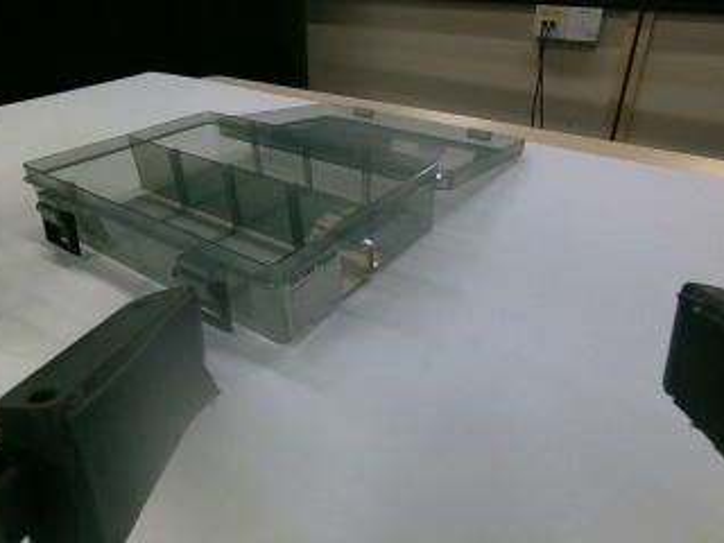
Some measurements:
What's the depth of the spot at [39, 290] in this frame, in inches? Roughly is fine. 10 in
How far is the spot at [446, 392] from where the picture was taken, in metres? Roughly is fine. 0.18 m
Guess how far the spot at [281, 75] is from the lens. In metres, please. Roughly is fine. 1.35 m
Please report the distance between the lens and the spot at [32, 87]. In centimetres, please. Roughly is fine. 89 cm
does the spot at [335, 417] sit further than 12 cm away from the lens Yes
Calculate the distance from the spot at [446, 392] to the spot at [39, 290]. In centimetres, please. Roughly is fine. 21 cm
